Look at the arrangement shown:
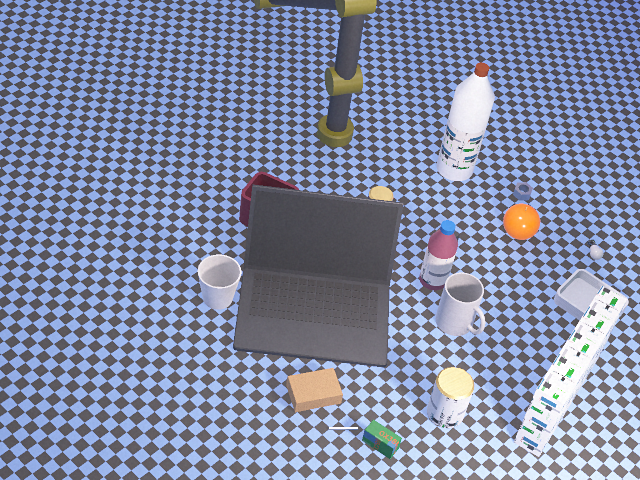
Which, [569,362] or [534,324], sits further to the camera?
[534,324]

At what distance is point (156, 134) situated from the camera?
2.799 meters

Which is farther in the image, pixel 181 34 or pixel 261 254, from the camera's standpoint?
pixel 181 34

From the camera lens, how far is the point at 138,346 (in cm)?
240.6

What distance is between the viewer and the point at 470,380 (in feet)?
7.559

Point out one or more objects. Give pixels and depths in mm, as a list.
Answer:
- mug (460, 305): 2432 mm
- nut (521, 188): 2802 mm

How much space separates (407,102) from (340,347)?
2.561 feet

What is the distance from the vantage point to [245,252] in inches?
99.77

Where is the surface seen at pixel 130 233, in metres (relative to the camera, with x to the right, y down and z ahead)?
(-0.407, -0.014, 2.595)

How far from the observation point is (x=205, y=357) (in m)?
2.406

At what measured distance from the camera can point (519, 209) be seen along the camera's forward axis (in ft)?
8.741

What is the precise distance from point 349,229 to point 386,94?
1.922 feet

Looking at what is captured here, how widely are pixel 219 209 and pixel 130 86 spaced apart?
0.442m

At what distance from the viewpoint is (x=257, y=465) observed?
2259 millimetres

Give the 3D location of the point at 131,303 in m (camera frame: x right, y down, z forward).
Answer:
(-0.386, 0.130, 2.474)

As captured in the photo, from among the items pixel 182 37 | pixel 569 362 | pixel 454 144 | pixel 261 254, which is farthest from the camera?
pixel 182 37

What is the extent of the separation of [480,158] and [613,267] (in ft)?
1.357

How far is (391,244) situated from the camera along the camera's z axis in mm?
2520
